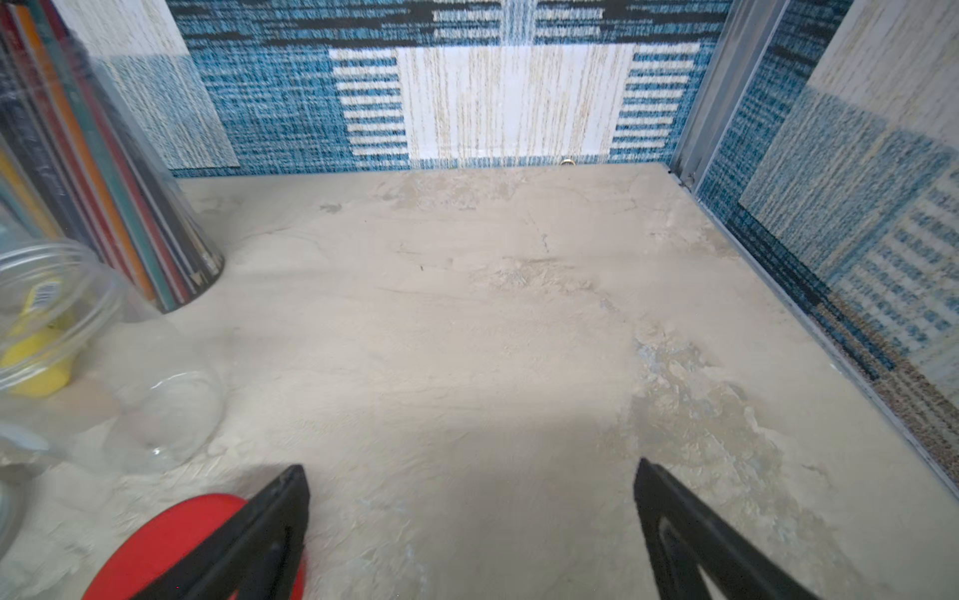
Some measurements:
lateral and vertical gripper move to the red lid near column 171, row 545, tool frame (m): 0.126 to the left and 0.060 down
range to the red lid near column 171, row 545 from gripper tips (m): 0.140
